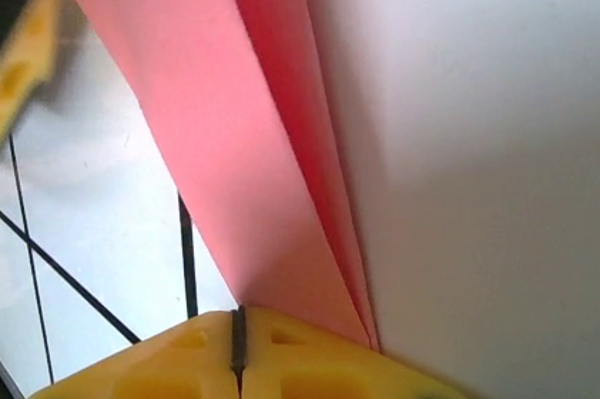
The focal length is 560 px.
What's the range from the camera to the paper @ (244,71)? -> 3.0 inches
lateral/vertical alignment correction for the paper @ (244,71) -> Right by 0.0 inches, up by 1.8 inches
